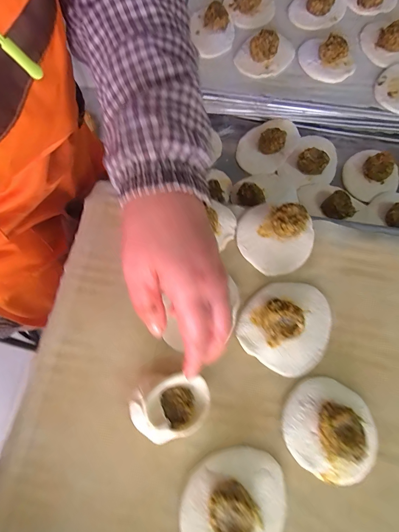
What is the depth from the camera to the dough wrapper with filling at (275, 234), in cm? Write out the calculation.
Opposite edges: (235, 239), (314, 239)
True size parallel to the image plane ≈ 9.0 cm
Apparent size = 314 - 235 = 79 px
Focal length ≈ 300 px
Distance = focal length × true size / apparent size = 300 × 9.0 / 79 = 34.2 cm
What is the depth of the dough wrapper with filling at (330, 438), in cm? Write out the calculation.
Opposite edges: (329, 377), (329, 483)
True size parallel to the image plane ≈ 9.9 cm
Apparent size = 483 - 377 = 106 px
Distance = focal length × true size / apparent size = 300 × 9.9 / 106 = 28.0 cm
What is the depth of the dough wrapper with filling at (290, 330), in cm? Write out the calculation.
Opposite edges: (235, 330), (331, 330)
True size parallel to the image plane ≈ 10.0 cm
Apparent size = 331 - 235 = 96 px
Distance = focal length × true size / apparent size = 300 × 10.0 / 96 = 31.2 cm
